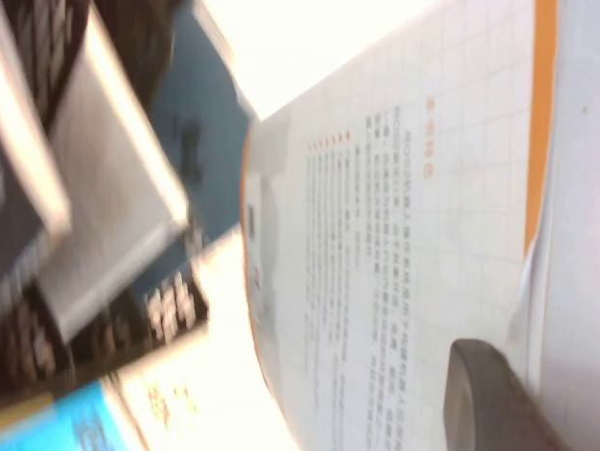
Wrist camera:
[request] The spot at (456, 367) and the spot at (559, 384): distance?
[A] 3 centimeters
[B] 2 centimeters
[reply] [B] 2 centimeters
[request] Estimate the camera's range to the spot at (269, 47).
[A] 45 centimeters
[B] 67 centimeters
[reply] [B] 67 centimeters
[request] The spot at (229, 29) — depth?
[A] 13 centimeters
[B] 28 centimeters
[C] 61 centimeters
[reply] [C] 61 centimeters
